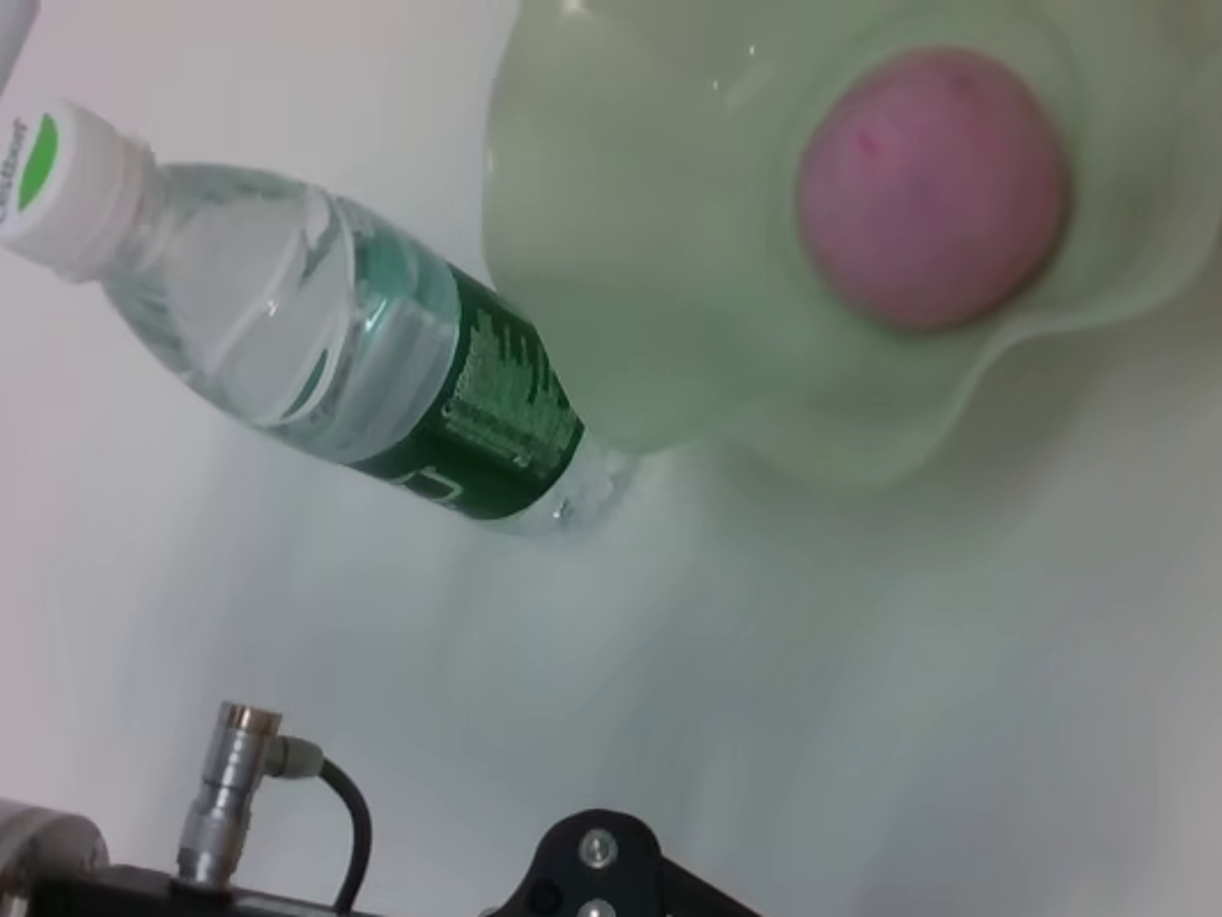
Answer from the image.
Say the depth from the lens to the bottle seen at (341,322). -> 31.7 centimeters.
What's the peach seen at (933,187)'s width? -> 6.4 centimeters.
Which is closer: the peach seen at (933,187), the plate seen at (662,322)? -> The peach.
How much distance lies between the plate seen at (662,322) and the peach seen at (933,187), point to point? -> 8.6 centimeters.
